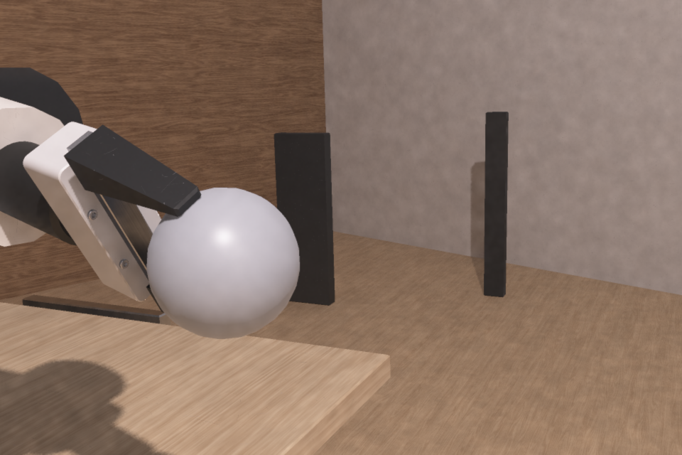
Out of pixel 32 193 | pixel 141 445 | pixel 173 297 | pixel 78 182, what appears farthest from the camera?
pixel 141 445

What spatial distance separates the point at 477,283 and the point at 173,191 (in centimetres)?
319.8

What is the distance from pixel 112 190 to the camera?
13.02 inches

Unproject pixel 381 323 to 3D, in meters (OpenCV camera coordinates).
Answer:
(0.154, 0.366, 2.914)

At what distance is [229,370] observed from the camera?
846 mm

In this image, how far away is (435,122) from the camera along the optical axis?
397.0cm

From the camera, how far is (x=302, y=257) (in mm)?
3160

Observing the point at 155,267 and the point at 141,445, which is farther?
the point at 141,445

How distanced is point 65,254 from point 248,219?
3473mm

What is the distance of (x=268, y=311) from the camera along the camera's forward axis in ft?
1.05

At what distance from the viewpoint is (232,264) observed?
30.5cm

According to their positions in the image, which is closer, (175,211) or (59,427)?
(175,211)

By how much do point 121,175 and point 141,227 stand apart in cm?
5.8

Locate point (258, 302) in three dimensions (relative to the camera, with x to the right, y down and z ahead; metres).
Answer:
(-0.034, 0.031, 0.313)

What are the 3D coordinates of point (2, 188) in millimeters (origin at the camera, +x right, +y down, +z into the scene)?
(-181, -21, 407)

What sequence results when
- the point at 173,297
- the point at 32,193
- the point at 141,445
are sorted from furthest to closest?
the point at 141,445
the point at 32,193
the point at 173,297

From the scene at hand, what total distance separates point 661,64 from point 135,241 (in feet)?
10.23

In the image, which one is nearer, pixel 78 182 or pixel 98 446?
pixel 78 182

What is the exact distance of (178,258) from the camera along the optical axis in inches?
12.09

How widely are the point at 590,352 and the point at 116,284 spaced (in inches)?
93.99

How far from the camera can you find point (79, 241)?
0.39 m

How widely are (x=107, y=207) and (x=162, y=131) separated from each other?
358.5 centimetres

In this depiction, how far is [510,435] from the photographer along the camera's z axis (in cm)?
198.3
